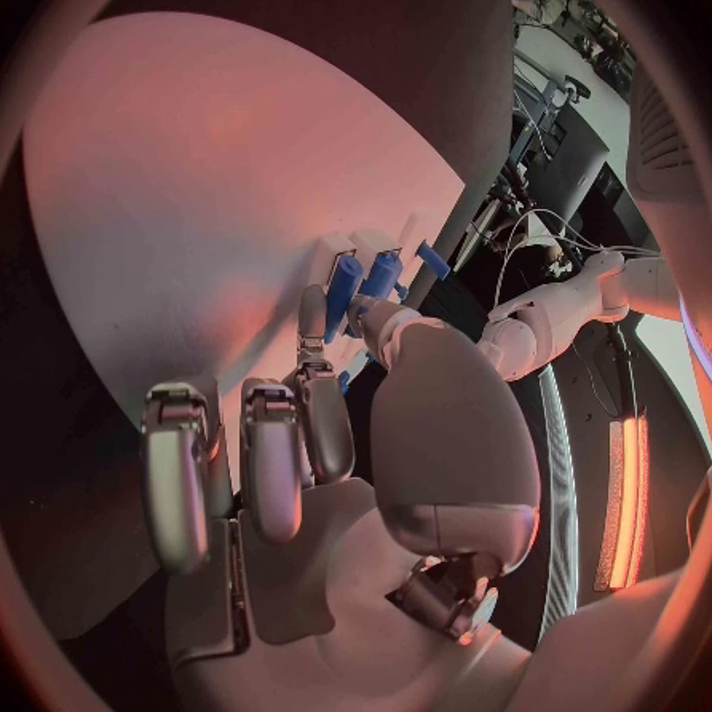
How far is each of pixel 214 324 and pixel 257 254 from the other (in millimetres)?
32

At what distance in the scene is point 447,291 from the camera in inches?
81.33

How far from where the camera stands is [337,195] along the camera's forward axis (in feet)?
0.320

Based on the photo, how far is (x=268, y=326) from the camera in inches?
4.71

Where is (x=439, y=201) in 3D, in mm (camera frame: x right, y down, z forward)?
(99, -144, 217)

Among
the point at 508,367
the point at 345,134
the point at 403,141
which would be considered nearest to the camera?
the point at 345,134

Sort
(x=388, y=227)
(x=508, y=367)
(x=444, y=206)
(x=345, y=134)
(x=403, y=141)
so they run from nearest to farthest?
(x=345, y=134) → (x=403, y=141) → (x=388, y=227) → (x=444, y=206) → (x=508, y=367)

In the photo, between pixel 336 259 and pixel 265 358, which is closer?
pixel 336 259

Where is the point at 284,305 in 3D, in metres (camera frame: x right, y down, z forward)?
(-0.042, -0.024, 0.120)

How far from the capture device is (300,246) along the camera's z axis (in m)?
0.101

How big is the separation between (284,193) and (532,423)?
2694mm

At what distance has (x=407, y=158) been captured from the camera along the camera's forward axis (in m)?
0.121

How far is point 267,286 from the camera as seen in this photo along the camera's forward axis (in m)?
0.099

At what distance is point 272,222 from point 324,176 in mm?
30

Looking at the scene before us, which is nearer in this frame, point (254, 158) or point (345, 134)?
point (254, 158)

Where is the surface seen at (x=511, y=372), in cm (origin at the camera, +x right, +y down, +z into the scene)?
(26.6, 2.2, 31.2)

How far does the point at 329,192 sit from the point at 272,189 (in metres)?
0.033

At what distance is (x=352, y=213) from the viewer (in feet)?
0.378

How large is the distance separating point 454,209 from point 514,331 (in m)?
0.194

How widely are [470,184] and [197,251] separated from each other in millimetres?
409

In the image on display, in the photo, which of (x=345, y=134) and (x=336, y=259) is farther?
(x=336, y=259)

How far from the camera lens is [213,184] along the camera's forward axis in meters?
0.050

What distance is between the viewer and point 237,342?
0.104 m
